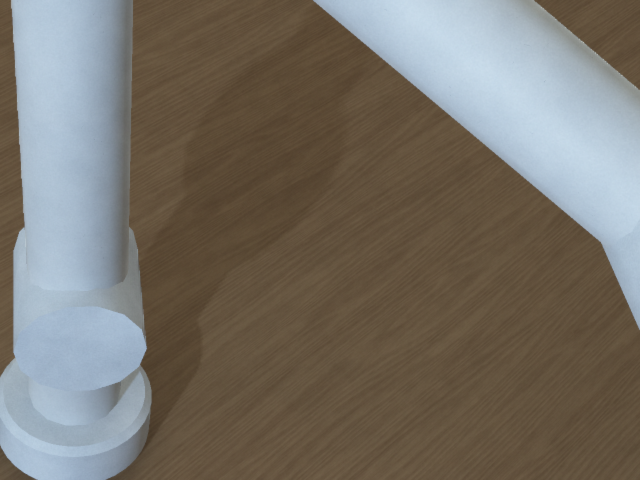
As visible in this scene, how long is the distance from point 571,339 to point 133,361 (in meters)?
0.333

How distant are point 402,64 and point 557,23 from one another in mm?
57

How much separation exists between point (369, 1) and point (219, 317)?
16.39 inches

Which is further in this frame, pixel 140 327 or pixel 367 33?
pixel 140 327

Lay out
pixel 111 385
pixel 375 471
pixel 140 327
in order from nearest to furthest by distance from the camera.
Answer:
pixel 140 327
pixel 111 385
pixel 375 471

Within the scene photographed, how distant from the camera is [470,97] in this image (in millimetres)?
460

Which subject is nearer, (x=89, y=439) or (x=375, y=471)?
(x=89, y=439)

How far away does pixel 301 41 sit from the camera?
3.523 ft

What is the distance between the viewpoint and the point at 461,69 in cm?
45.6

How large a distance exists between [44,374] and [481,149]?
1.484ft

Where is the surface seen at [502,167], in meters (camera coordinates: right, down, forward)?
(0.139, -0.055, 0.996)

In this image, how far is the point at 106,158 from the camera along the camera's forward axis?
23.35 inches

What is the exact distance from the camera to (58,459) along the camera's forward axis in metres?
0.711

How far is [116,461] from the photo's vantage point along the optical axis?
72.9 cm

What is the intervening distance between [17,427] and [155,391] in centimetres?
10.1

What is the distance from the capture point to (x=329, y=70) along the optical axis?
1.051 m

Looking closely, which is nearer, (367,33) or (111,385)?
(367,33)

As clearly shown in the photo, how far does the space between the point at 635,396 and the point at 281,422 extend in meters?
0.236

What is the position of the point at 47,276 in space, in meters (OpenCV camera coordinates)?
(-0.134, 0.018, 0.642)

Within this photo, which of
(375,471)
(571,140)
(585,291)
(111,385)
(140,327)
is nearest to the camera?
(571,140)

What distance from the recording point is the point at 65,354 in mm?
661

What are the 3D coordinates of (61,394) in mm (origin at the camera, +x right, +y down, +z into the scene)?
(-139, 83, 702)

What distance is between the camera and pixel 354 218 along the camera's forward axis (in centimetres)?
92.9
